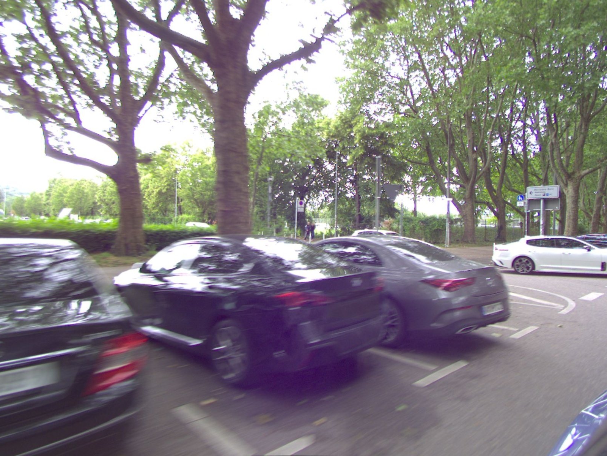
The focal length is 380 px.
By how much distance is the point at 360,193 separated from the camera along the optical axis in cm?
3940

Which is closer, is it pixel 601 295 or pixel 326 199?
pixel 601 295

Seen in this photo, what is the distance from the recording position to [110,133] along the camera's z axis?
52.8 ft

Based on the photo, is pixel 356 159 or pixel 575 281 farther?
pixel 356 159

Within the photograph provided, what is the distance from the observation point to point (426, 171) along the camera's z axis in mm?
36136

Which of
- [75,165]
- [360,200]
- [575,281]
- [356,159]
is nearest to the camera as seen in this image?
[575,281]

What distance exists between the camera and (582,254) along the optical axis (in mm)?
13177

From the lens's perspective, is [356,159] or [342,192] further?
[342,192]

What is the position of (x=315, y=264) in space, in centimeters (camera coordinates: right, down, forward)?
(12, 37, 392)

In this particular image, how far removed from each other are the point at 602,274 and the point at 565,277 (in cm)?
202

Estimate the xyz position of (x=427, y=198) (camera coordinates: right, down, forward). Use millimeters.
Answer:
(13562, -3045, 41583)

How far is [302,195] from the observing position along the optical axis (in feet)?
128

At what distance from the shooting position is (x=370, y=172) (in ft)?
109

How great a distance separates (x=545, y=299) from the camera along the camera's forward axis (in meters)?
8.26

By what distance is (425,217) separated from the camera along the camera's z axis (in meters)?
29.9

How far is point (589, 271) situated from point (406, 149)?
23.7 meters

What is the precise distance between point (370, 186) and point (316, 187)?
533 cm

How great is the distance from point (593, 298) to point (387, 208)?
22990mm

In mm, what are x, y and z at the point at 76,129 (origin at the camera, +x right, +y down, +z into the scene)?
(-7616, -3182, 12363)

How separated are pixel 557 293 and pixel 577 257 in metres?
5.47

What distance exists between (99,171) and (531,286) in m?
14.0

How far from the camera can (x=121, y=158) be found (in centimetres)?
1310

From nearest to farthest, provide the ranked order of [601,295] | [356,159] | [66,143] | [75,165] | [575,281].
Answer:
[601,295], [575,281], [75,165], [66,143], [356,159]
